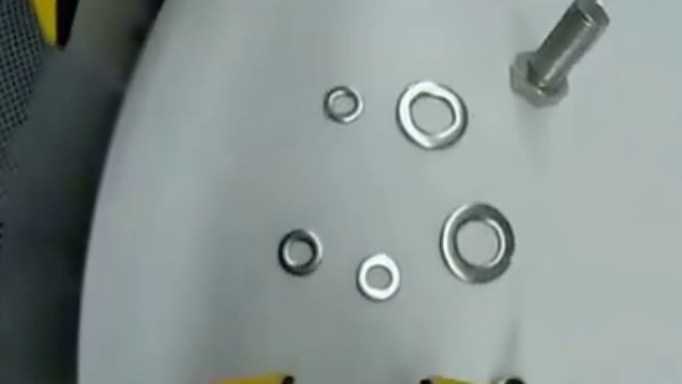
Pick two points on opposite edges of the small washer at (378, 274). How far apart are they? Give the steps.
Physical size ~ 2.0 cm
Edge pixels: (378, 254), (378, 299)
Size in pixels = 299 - 254 = 45 px
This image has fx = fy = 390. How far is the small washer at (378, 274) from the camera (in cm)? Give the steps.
Distance = focal length * physical size / size in pixels = 390 * 2.0 / 45 = 17.3 cm
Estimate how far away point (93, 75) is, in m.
0.185
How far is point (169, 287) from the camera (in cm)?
16.3
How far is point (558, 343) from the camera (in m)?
0.156
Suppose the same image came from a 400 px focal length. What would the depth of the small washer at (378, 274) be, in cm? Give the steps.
Distance = focal length * physical size / size in pixels = 400 * 2.0 / 45 = 17.8 cm
